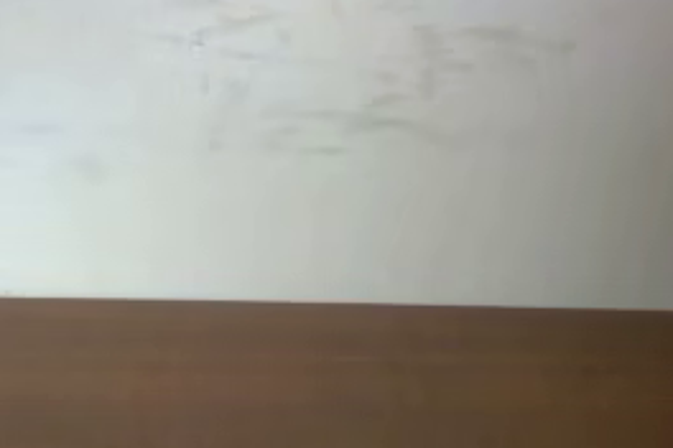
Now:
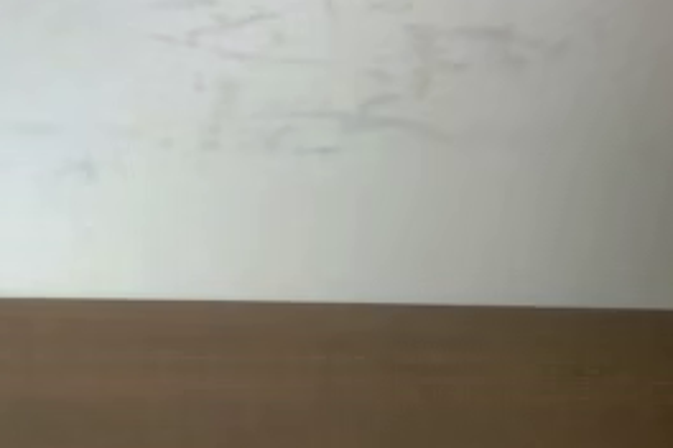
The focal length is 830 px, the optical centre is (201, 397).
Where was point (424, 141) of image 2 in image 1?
[430, 141]
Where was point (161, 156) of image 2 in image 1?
[168, 156]
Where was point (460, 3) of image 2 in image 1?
[467, 4]
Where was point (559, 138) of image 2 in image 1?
[566, 139]
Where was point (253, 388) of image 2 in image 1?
[259, 388]
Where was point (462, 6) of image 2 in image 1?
[469, 6]
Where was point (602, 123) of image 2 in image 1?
[609, 124]
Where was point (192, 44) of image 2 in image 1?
[199, 44]
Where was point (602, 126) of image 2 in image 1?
[609, 126]
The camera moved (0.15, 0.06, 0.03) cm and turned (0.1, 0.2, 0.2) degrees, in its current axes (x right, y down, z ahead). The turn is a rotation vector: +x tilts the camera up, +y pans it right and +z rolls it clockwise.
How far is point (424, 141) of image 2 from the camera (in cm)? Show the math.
Same point in image 1: (430, 141)
Lens distortion: small
With the camera's turn undone = (430, 141) rotated by (-0.1, -0.2, -0.2) degrees = (426, 142)
Shift in x = 426 - 424 = 2 px, too small to triangulate
Depth by eye ≈ 57.1 cm
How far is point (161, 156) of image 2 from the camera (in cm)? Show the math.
Same point in image 1: (168, 156)
Lens distortion: small
With the camera's turn undone = (168, 156) rotated by (-0.1, -0.2, -0.2) degrees = (164, 158)
Shift in x = 164 - 161 = 3 px, too small to triangulate
Depth by eye ≈ 57.9 cm
